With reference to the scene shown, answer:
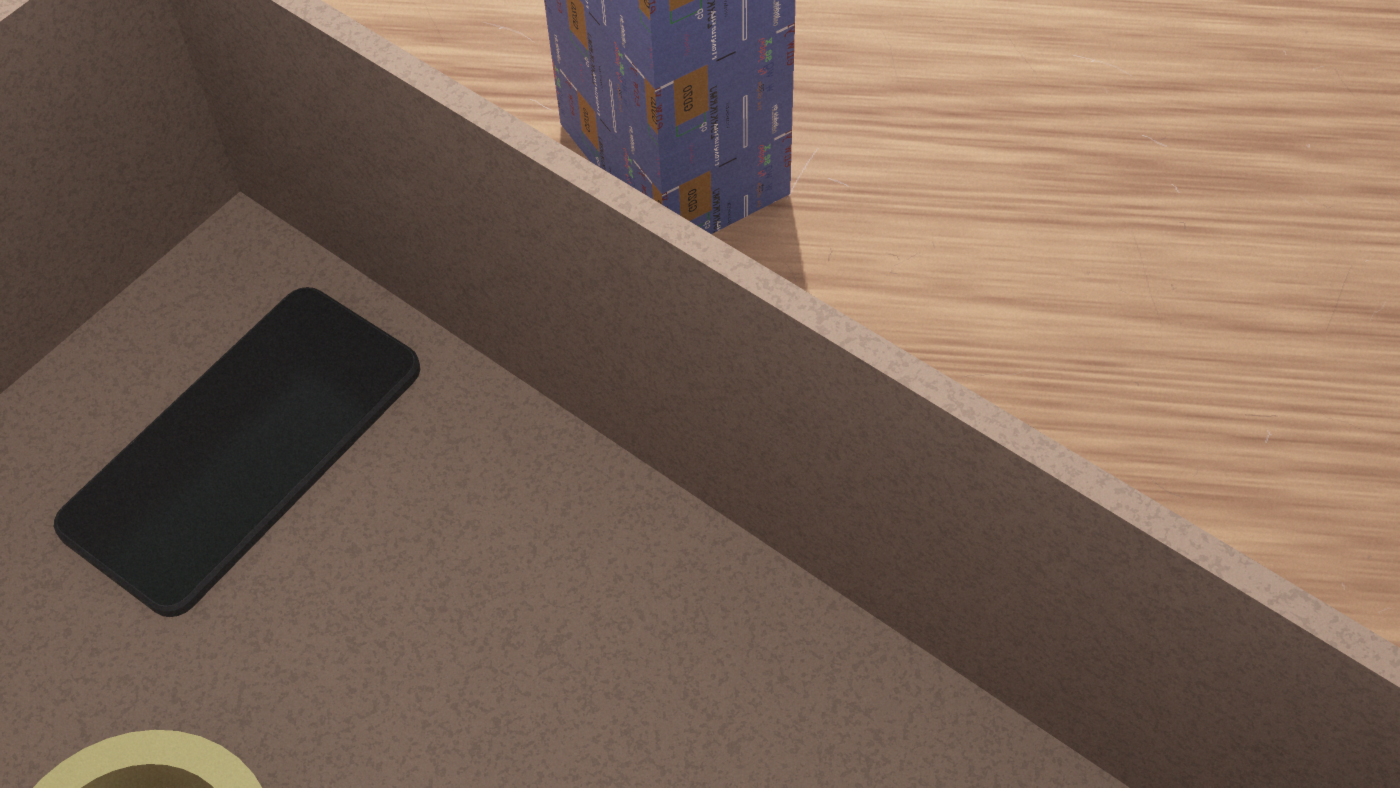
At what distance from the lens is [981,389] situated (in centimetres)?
77.6

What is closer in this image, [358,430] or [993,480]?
[993,480]

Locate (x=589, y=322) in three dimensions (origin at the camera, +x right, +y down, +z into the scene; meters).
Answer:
(-0.043, -0.028, 0.695)

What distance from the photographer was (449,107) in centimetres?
64.6

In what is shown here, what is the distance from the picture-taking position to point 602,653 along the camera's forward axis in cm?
70.8

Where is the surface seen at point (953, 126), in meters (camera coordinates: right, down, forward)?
(0.123, -0.130, 0.861)

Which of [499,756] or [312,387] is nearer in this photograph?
[499,756]

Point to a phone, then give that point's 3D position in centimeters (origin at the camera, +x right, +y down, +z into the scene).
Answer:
[236,450], at (-19.7, 2.4, 75.5)

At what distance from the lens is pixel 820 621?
713 millimetres

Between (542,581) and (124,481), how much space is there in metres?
0.18

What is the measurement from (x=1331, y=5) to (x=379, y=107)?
50.1 cm

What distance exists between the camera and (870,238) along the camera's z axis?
0.82 metres

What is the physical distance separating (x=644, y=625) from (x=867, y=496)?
12.2cm

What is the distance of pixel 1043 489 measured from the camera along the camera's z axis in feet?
1.85

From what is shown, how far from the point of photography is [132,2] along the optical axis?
726mm

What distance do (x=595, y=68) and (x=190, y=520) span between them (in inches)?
10.24

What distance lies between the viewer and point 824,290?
31.81 inches

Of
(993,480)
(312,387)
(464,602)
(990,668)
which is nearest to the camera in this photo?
(993,480)
